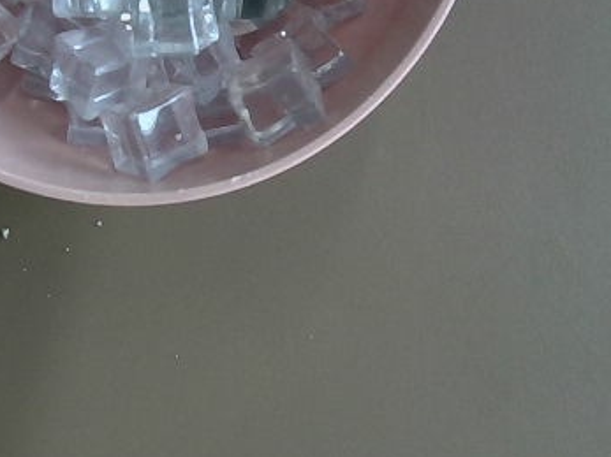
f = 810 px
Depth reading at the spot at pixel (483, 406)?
About 13.6 inches from the camera.
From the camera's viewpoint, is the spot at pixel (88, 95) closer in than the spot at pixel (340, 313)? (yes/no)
yes
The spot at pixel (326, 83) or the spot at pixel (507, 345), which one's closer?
The spot at pixel (326, 83) is closer to the camera.
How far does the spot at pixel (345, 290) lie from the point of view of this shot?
It's 13.1 inches away.
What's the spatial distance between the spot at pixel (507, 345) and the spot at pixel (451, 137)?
Estimated: 3.4 inches.
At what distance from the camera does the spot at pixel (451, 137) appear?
I'd say 13.0 inches.
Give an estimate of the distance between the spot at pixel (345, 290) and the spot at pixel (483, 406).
Looks like 2.9 inches.
